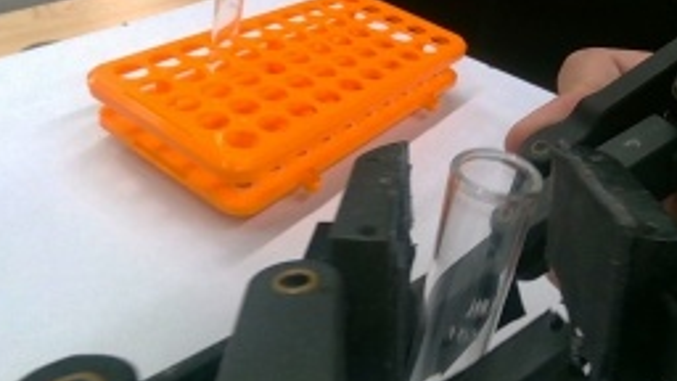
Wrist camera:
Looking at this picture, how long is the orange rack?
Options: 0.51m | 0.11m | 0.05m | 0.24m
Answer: 0.24m
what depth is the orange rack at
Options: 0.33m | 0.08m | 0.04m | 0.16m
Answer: 0.33m
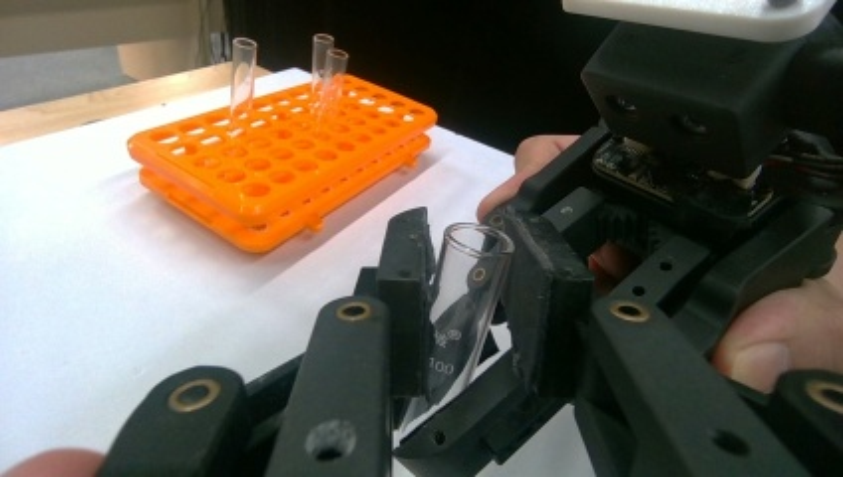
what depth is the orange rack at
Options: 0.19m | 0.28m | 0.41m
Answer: 0.28m
